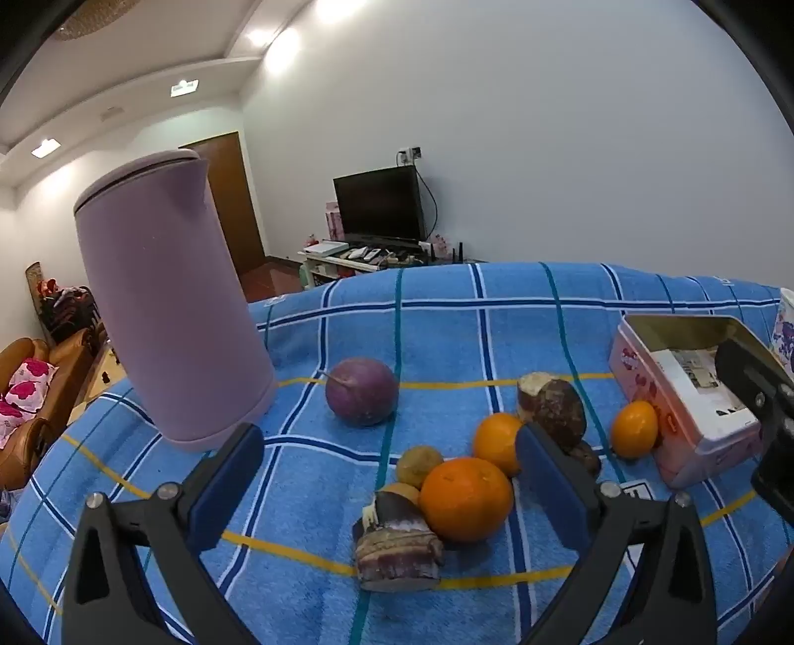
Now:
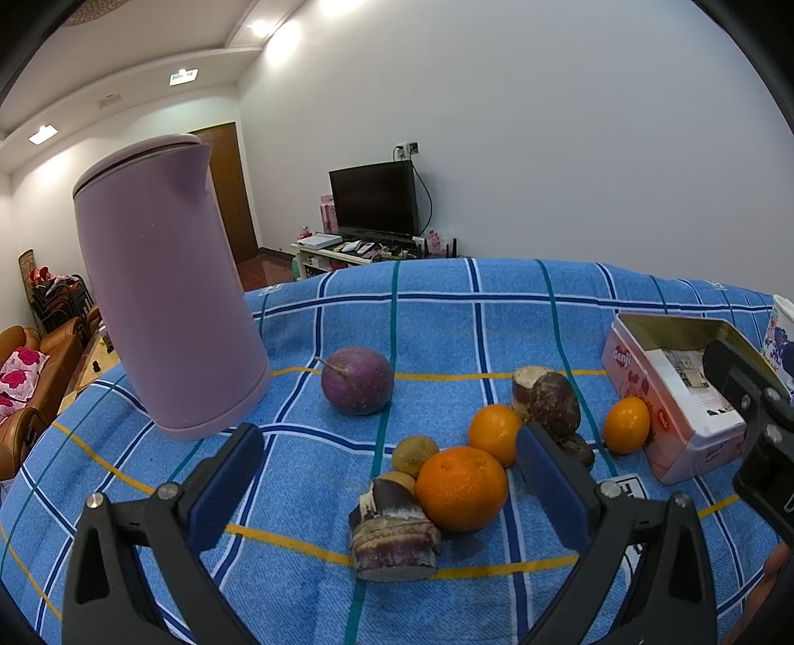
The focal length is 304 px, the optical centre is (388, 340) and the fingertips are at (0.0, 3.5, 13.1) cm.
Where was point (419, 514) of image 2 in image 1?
[422, 526]
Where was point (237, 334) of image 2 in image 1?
[241, 345]
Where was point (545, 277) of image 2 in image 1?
[550, 280]
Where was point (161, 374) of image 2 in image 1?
[168, 387]
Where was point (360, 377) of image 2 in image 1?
[364, 388]
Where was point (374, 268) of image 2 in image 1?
[378, 276]
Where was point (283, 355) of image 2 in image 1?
[289, 366]
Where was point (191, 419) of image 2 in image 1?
[198, 431]
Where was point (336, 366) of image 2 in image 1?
[339, 378]
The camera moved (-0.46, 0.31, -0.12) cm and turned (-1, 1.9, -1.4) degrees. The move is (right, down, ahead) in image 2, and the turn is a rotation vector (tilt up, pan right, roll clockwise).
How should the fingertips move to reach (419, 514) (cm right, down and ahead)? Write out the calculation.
Match in image 1: (422, 526)
Lens distortion: large, but it mostly cancels out here
Without the rotation = (422, 526) rotated by (1, -1.9, 1.4) degrees = (407, 519)
Shift in x = 407 - 419 = -12 px
Pixels from centre = 407 - 388 = 19 px
Depth = (focal length * move right - pixels from centre * move ahead) / shift = (304 * (-0.46) - 19 * (-0.12)) / (-12) = (-139.84 - (-2.28)) / (-12) = -137.56 / (-12) = 11.5 cm
Right of the camera: about 1.3 cm
Down from the camera: about 7.5 cm
From the fingertips = (right, down, depth) - fingertips = (1.3, 7.5, 11.5) - (0.0, 3.5, 13.1) = (1.3, 4.0, -1.6) cm
If I closed now, would that point be between the fingertips? no
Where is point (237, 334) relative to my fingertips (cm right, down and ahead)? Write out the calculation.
Match in image 1: (241, 345)
Lens distortion: small
Without the rotation = (241, 345) rotated by (1, -1.9, 1.4) degrees = (228, 336)
Shift in x = 228 - 237 = -9 px, too small to triangulate
Depth: about 22.2 cm
Right of the camera: about -12.0 cm
Down from the camera: about -0.4 cm
From the fingertips = (right, down, depth) - fingertips = (-12.0, -0.4, 22.2) - (0.0, 3.5, 13.1) = (-12.0, -3.9, 9.1) cm
If I closed now, would that point be between the fingertips? no
